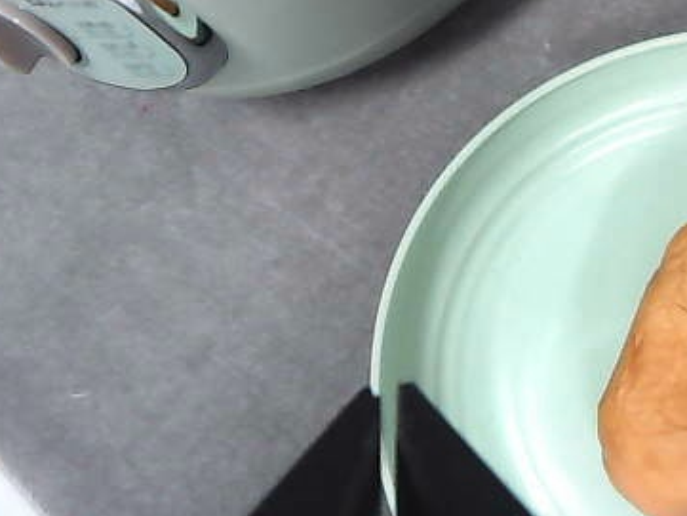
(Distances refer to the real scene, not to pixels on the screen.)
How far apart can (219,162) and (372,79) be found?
7.0 centimetres

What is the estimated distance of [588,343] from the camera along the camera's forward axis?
266 millimetres

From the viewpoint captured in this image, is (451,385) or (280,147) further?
(280,147)

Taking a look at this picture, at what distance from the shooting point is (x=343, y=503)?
0.092 metres

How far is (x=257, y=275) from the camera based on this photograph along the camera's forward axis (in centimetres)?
32.4

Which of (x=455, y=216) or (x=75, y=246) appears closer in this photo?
(x=455, y=216)

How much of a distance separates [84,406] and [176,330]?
0.047 meters

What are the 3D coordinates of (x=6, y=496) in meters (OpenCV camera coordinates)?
(-0.129, 0.091, 0.346)

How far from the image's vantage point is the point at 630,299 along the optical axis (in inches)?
10.35

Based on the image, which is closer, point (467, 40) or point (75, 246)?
point (467, 40)

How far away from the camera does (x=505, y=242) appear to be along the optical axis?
0.917 feet

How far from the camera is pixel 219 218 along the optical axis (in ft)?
1.105

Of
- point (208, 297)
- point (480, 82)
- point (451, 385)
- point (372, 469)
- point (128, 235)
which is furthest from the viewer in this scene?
point (128, 235)

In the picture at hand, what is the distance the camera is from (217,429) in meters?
0.315

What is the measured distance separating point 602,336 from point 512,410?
36 millimetres

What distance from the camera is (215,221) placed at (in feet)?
1.107

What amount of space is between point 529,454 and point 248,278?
122 millimetres

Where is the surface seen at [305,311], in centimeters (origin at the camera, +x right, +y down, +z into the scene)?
(-1.4, 1.9, 31.2)

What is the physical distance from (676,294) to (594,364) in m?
0.063

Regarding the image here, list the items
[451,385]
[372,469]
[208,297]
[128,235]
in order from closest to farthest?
[372,469] → [451,385] → [208,297] → [128,235]

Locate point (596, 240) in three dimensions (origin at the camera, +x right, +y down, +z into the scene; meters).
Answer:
(0.080, -0.005, 0.270)

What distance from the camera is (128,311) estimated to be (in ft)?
1.130

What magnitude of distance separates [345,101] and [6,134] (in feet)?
0.549
